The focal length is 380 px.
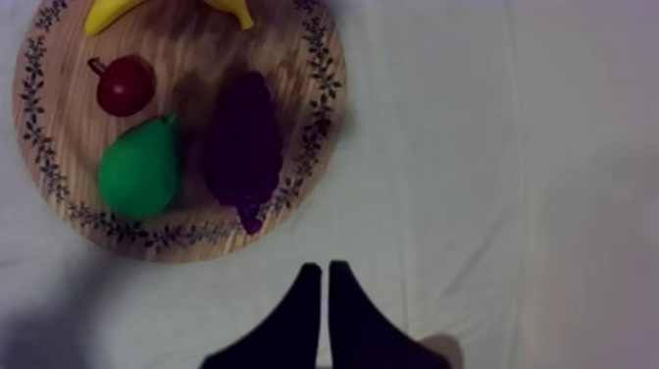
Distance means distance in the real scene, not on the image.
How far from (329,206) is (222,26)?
19.3cm

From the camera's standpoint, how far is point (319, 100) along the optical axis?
0.33 metres

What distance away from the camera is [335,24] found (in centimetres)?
33.2

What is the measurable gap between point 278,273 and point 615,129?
1.282ft

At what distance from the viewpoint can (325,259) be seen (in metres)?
0.37

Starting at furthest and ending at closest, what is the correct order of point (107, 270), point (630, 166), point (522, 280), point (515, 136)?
point (522, 280)
point (515, 136)
point (630, 166)
point (107, 270)

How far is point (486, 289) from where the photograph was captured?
0.46 m

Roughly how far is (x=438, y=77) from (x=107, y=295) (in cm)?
39.7

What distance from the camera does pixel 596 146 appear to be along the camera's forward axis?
364 mm

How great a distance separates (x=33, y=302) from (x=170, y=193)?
0.20 m

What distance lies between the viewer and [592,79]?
346 mm

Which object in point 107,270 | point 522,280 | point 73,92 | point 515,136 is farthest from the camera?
point 522,280

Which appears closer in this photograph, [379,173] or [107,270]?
[107,270]

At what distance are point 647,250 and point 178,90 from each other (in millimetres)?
508

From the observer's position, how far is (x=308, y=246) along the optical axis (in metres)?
0.36

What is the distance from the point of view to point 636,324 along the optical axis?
34.0 cm

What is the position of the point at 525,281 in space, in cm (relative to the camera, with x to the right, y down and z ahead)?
(26.5, 13.8, 49.0)

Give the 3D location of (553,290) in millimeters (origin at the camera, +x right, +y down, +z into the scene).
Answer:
(297, 147, 457)

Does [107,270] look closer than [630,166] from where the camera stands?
Yes

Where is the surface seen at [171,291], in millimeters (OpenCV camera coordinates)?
(-158, 99, 322)

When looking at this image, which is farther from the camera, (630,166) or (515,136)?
(515,136)

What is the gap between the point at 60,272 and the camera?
0.28 meters

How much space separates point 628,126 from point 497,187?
7.01 inches
